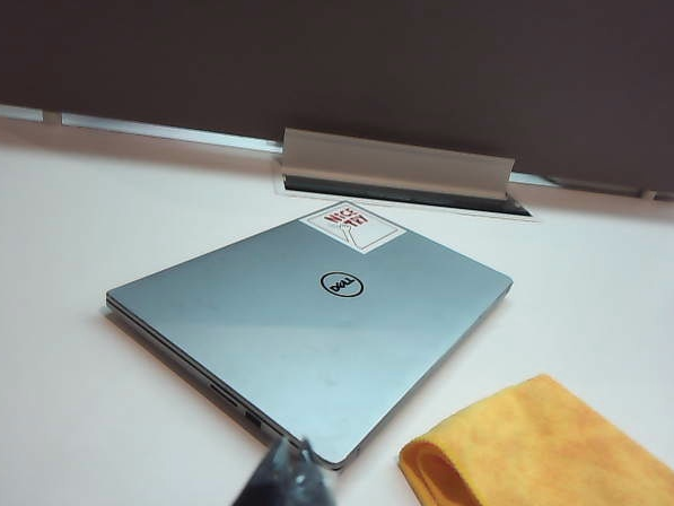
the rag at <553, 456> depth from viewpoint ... 347 millimeters
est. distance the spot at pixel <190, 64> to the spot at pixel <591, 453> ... 637 millimeters
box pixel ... not in this picture
